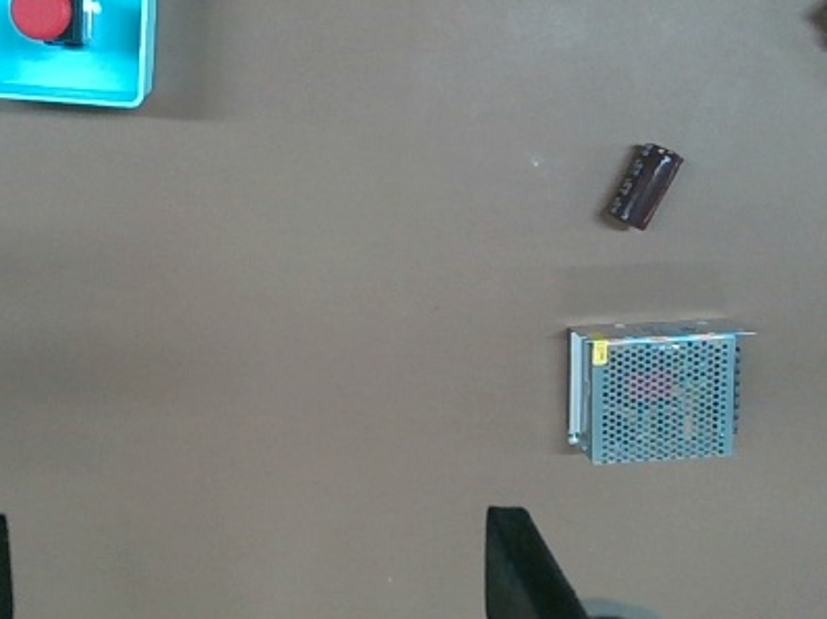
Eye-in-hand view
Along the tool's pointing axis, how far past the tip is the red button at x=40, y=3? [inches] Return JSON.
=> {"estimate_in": 14}
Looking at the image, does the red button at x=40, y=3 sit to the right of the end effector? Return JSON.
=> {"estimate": false}
